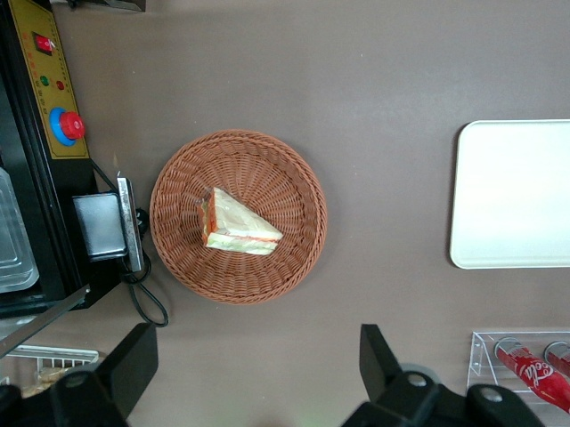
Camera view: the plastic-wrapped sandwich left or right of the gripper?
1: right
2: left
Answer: 2: left
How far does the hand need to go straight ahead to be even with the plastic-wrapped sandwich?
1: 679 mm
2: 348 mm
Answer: 2: 348 mm
